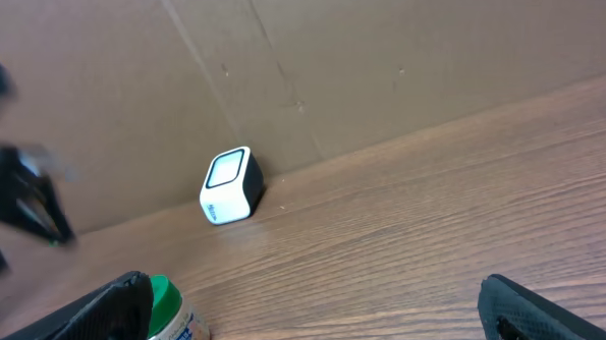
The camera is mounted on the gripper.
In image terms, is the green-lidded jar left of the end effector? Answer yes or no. yes
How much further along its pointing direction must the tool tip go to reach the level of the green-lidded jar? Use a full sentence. Looking down the gripper's axis, the fingertips are behind the green-lidded jar by 0.145 metres.
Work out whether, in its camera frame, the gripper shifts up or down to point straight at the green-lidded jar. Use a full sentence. To face the green-lidded jar head-on, the arm should shift in its camera frame down.
